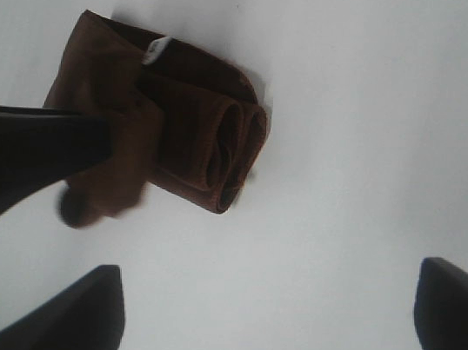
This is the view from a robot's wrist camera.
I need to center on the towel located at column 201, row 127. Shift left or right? That's left.
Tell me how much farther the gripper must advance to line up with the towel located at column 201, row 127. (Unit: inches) Approx. 6.5 inches.
